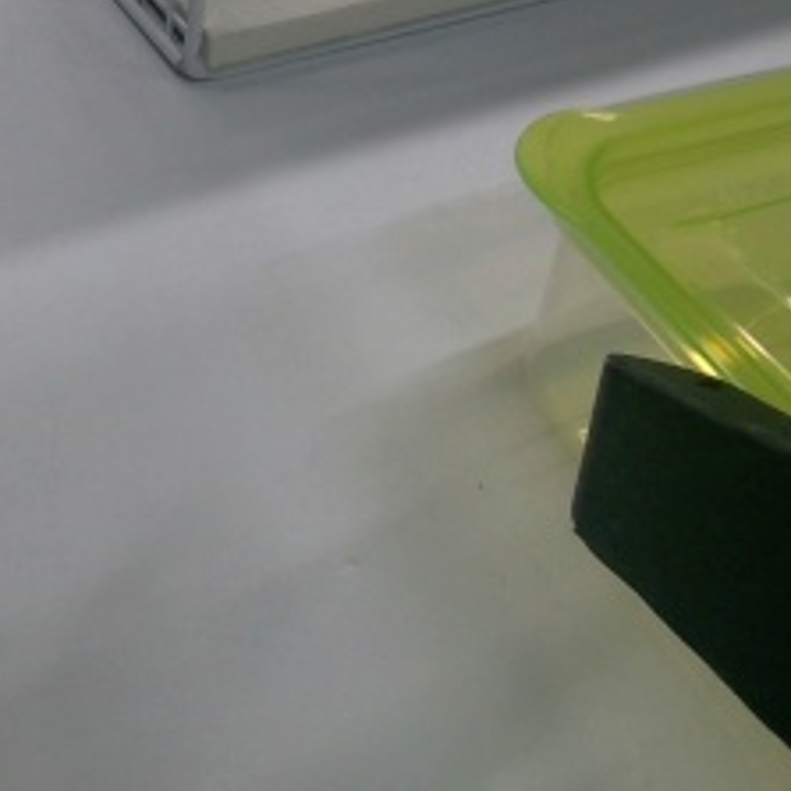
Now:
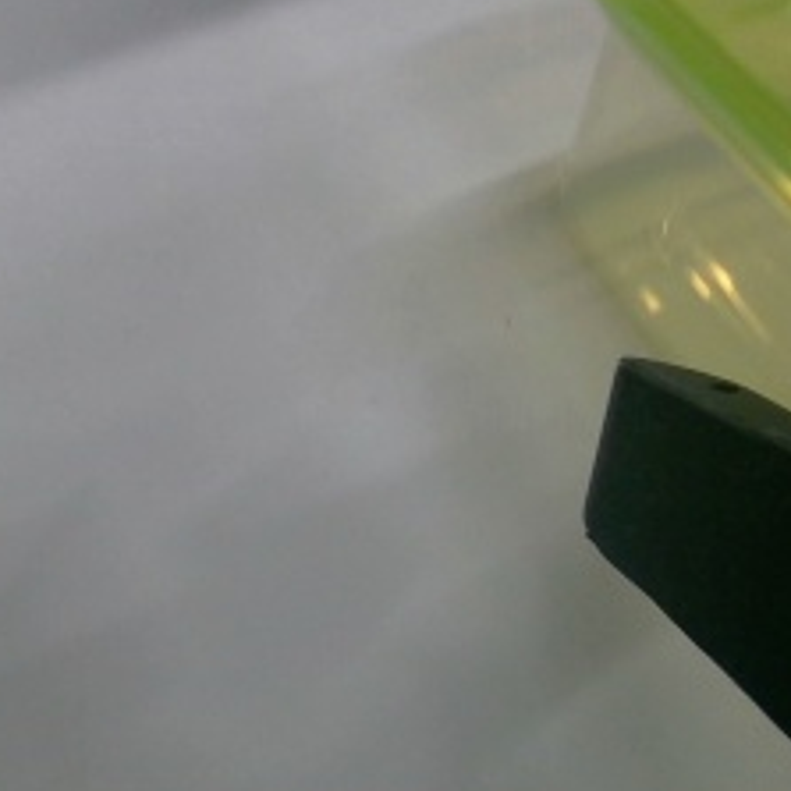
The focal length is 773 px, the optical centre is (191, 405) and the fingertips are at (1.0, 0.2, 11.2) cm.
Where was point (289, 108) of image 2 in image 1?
[279, 271]
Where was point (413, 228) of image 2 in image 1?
[391, 390]
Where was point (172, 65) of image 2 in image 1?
[173, 229]
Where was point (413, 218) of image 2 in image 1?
[392, 380]
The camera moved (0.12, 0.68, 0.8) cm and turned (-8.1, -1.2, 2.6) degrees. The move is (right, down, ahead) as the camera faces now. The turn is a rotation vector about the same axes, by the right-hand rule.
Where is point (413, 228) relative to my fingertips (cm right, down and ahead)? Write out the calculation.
In image 1: (391, 390)
Lens distortion: small
Corrected for the turn = (391, 390) rotated by (8.1, 1.2, -2.6) degrees = (408, 270)
Shift in y = 270 - 228 = 42 px
Pixels from centre = 270 - 405 = -135 px
Depth = (focal length * move down - pixels from centre * move ahead) / shift = (773 * 0.68 - (-135) * 0.8) / 42 = (525.64 - (-108)) / 42 = 633.64 / 42 = 15.1 cm
Right of the camera = (x - centre x) * depth / focal length = (413 - 191) * 15.1 / 773 = 4.3 cm
Down from the camera = (y - centre y) * depth / focal length = (228 - 405) * 15.1 / 773 = -3.5 cm
Offset = (right, down, depth) - fingertips = (4.3, -3.5, 15.1) - (1.0, 0.2, 11.2) = (3.3, -3.7, 3.9) cm
Between the fingers? no
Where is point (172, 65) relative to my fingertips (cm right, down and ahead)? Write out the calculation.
In image 1: (173, 229)
Lens distortion: small
Corrected for the turn = (173, 229) rotated by (8.1, 1.2, -2.6) degrees = (178, 110)
Shift in y = 110 - 65 = 45 px
Pixels from centre = 110 - 405 = -295 px
Depth = (focal length * move down - pixels from centre * move ahead) / shift = (773 * 0.68 - (-295) * 0.8) / 45 = (525.64 - (-236)) / 45 = 761.64 / 45 = 16.9 cm
Right of the camera = (x - centre x) * depth / focal length = (172 - 191) * 16.9 / 773 = -0.4 cm
Down from the camera = (y - centre y) * depth / focal length = (65 - 405) * 16.9 / 773 = -7.4 cm
Offset = (right, down, depth) - fingertips = (-0.4, -7.4, 16.9) - (1.0, 0.2, 11.2) = (-1.4, -7.6, 5.7) cm
Between the fingers? no
